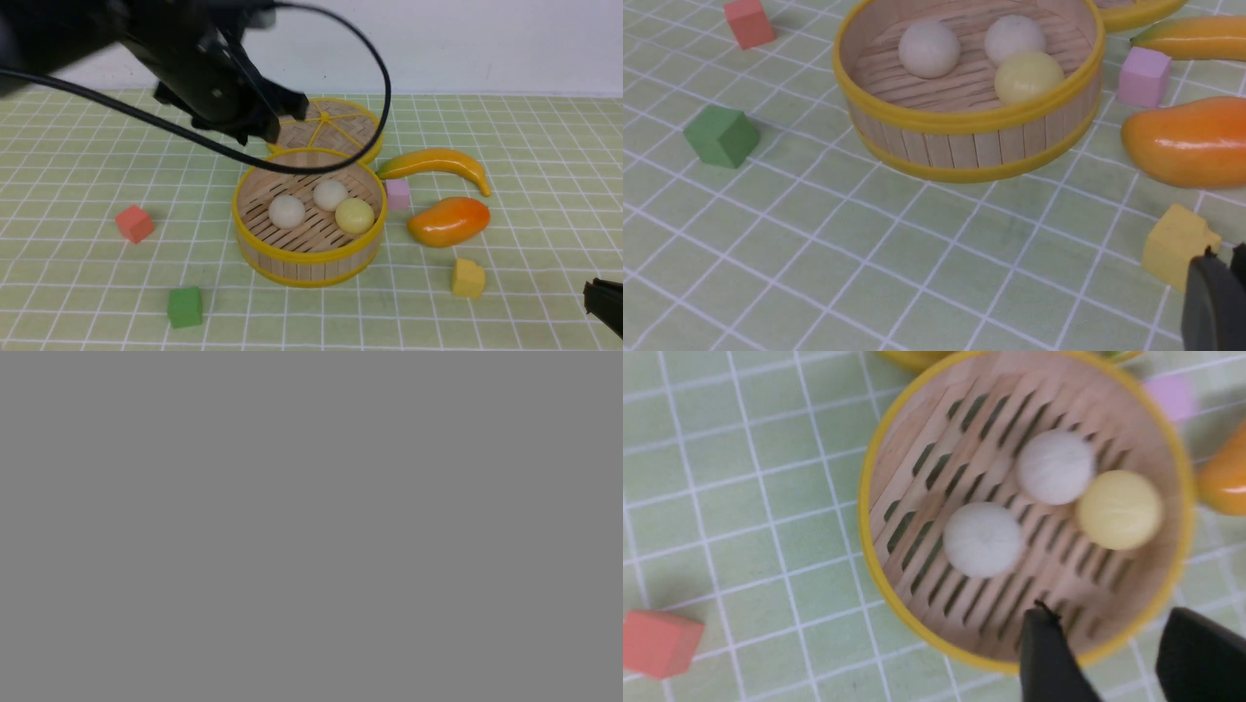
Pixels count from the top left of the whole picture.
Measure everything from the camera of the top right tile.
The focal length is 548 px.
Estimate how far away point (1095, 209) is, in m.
0.402
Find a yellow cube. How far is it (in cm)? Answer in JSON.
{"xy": [1175, 245], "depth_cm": 33.7}
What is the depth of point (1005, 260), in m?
0.378
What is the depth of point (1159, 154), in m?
0.389
